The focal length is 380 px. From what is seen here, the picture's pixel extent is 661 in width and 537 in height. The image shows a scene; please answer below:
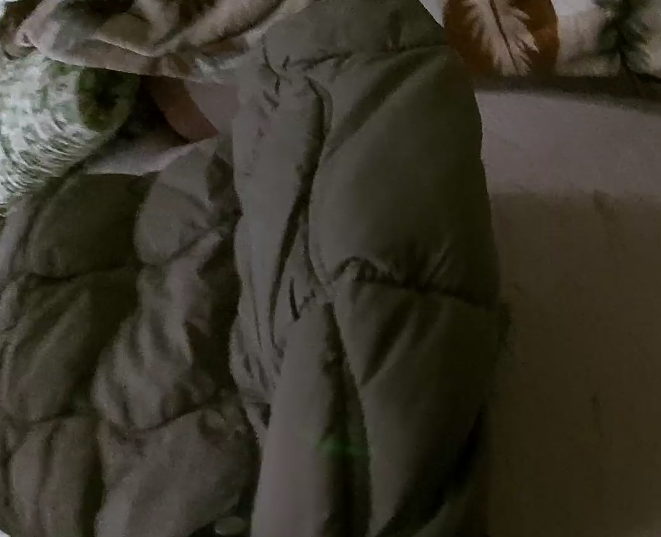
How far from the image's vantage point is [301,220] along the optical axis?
8.8 centimetres

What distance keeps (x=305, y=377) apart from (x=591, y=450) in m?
0.155

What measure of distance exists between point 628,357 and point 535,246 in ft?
0.271

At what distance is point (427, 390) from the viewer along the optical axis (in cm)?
6.6

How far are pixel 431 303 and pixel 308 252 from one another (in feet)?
0.094

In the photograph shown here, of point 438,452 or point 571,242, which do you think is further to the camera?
point 571,242

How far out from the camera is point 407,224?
0.253 feet

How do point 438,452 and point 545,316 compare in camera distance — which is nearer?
point 438,452

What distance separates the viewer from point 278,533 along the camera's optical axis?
0.196ft

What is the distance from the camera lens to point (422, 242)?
3.00 inches

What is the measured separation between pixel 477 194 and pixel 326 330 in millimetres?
45

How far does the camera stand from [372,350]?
0.227ft

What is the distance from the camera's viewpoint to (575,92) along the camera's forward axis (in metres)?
0.258

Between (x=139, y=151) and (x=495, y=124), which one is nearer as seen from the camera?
(x=495, y=124)

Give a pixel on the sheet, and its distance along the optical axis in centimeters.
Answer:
(655, 350), 14.4 centimeters

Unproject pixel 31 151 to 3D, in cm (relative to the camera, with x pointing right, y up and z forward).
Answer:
(-38.6, 18.2, 38.0)

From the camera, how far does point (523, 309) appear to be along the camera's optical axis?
18.6 centimetres

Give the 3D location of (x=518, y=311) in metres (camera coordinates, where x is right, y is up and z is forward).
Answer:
(0.099, -0.019, 0.187)
